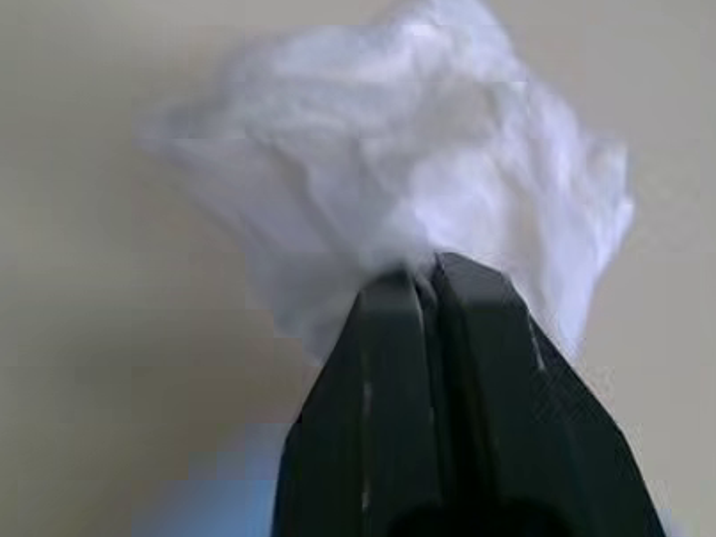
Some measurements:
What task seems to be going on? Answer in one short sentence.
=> The gripper is picking up or holding a crumpled white item.
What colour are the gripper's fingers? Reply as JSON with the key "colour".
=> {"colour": "black"}
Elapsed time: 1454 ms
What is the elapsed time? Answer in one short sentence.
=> The elapsed time is 1454 ms.
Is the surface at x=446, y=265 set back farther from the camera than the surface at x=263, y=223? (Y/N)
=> N
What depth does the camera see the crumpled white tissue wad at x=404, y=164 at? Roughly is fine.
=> I'd estimate 10 cm.
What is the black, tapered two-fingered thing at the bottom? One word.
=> Gripper
